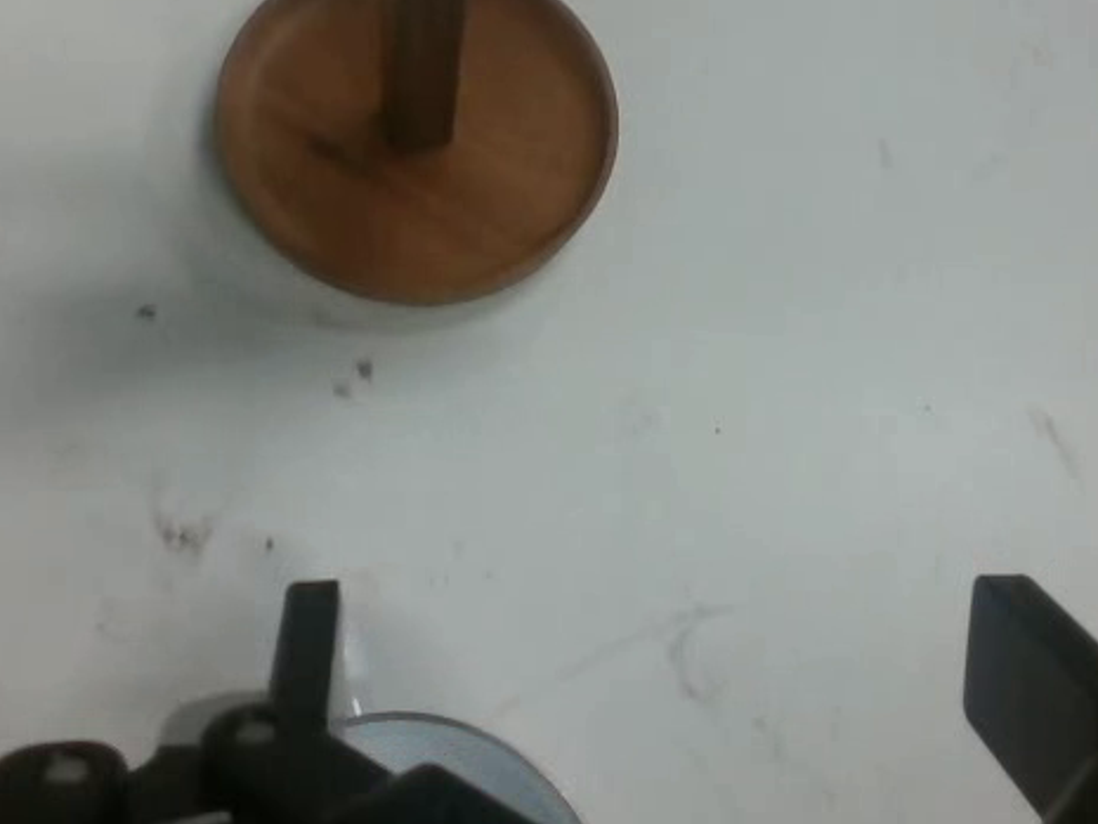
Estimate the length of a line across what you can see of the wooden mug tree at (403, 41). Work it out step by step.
Actual size ≈ 13.5 cm
Edges: (221, 80), (563, 7)
Apparent size = √((563 - 221)² + (80 - 7)²) = 350 px
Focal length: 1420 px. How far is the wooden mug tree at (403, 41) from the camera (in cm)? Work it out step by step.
Distance = focal length × actual size / apparent size = 1420 × 13.5 / 350 = 54.8 cm
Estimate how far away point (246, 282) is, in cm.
52.0
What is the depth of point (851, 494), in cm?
49.9
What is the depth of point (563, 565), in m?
0.485
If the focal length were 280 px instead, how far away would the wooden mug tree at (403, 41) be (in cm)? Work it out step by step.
Distance = focal length × actual size / apparent size = 280 × 13.5 / 350 = 10.8 cm
